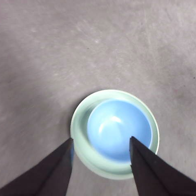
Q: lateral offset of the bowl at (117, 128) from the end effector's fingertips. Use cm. From here, 3.5 centimeters to the right.
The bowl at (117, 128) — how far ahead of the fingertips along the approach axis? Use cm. Close to 27.5 centimeters.
